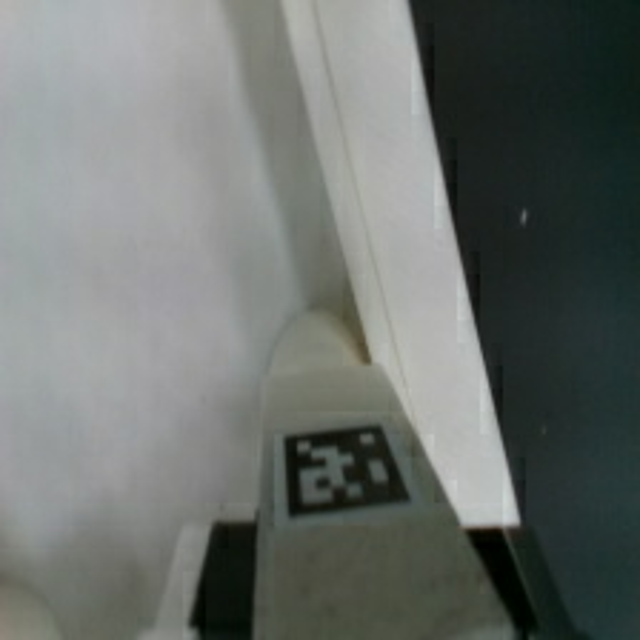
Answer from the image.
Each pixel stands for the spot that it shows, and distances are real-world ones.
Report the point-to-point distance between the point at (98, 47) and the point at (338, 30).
70 millimeters
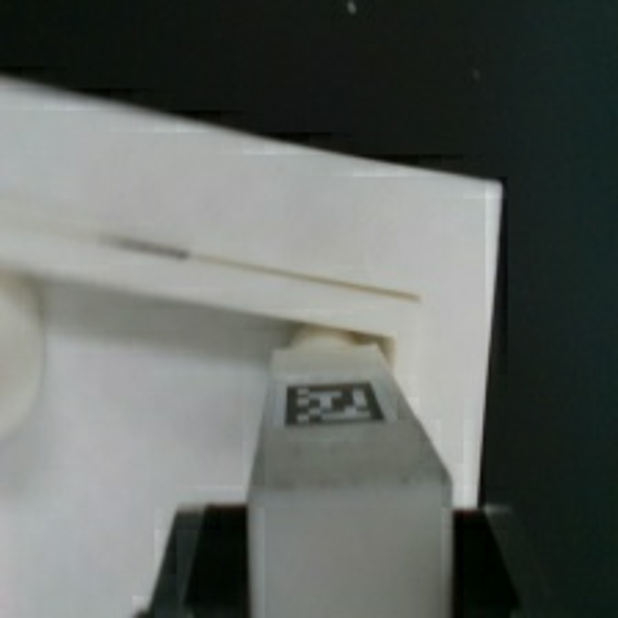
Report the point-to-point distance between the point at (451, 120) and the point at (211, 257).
84 millimeters
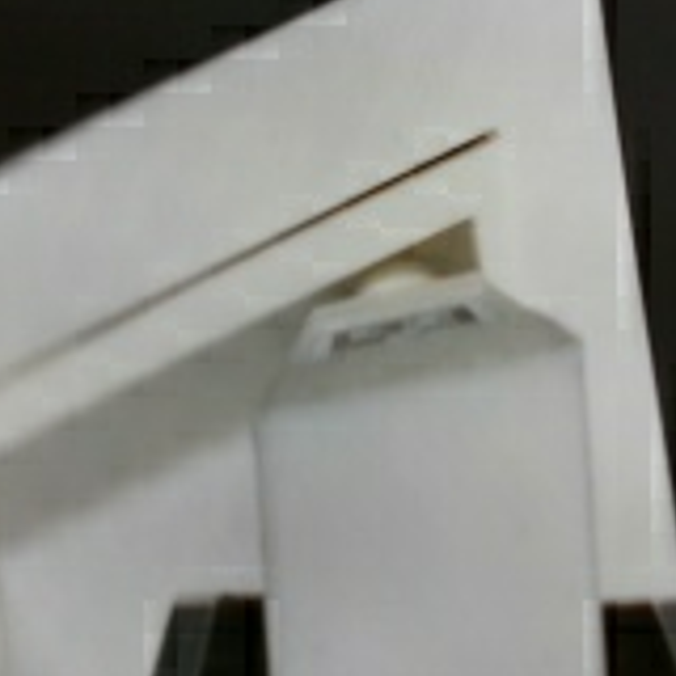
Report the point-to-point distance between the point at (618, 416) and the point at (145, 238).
89 millimeters
